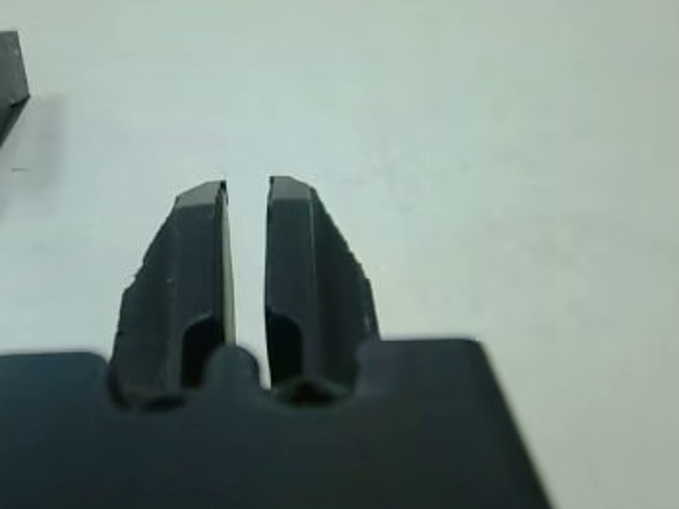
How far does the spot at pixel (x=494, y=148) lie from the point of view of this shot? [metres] 0.224 m.
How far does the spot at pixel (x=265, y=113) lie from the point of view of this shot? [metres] 0.234 m.
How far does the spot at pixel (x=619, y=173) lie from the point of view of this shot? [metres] 0.217 m.
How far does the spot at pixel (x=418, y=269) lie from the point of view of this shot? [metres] 0.185 m.
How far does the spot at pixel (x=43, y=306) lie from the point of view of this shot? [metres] 0.169 m.
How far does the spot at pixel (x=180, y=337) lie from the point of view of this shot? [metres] 0.075 m.
